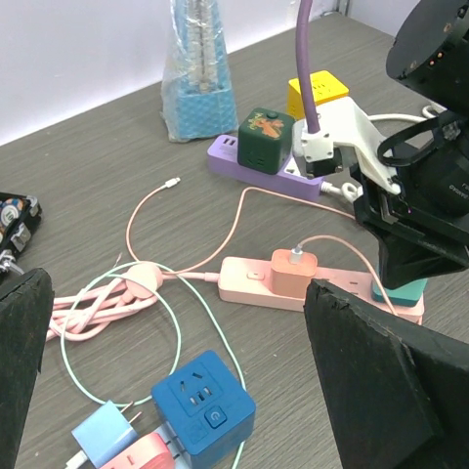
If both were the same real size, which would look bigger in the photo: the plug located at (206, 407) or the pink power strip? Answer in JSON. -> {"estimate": "the plug"}
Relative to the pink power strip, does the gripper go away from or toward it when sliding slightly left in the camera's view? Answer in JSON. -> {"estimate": "away from"}
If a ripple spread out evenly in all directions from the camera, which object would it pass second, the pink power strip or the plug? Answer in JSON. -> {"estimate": "the pink power strip"}
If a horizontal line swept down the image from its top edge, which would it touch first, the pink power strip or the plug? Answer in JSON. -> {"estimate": "the pink power strip"}
